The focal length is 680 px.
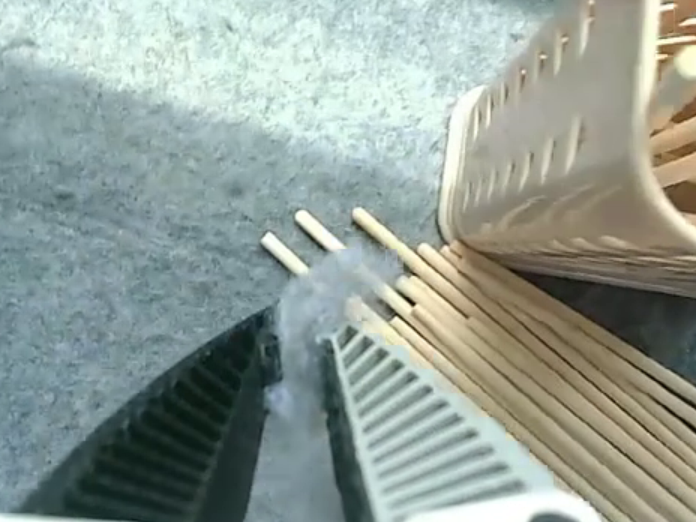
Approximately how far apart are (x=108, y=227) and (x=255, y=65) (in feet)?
0.290

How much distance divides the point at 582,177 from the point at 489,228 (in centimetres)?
8.2

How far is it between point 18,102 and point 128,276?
8.4cm

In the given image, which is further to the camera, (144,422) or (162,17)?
(162,17)

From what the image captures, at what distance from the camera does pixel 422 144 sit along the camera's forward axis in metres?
0.276

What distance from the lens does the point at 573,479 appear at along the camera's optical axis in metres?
0.267

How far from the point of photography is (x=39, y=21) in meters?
0.267

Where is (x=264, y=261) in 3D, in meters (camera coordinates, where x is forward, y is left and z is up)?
(0.268, 0.033, 0.000)

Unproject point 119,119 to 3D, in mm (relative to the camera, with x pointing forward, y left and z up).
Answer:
(267, 92, 57)

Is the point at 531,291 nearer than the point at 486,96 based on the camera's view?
No

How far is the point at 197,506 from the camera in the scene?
0.086 meters

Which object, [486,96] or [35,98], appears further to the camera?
[35,98]

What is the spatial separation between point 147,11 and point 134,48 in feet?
0.055

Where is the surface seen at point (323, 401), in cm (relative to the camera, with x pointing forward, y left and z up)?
(11.8, 0.4, -2.4)

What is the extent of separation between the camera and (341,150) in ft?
0.895

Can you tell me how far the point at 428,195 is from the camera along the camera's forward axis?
0.275 m

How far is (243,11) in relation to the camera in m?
0.274

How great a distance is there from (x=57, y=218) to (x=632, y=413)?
237mm

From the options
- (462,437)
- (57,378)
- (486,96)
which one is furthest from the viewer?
(57,378)

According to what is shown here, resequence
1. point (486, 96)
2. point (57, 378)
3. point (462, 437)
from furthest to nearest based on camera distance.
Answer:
point (57, 378)
point (486, 96)
point (462, 437)

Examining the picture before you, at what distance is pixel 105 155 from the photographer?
0.266 metres

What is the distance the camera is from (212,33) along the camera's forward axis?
272mm

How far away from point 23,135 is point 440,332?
0.183 m
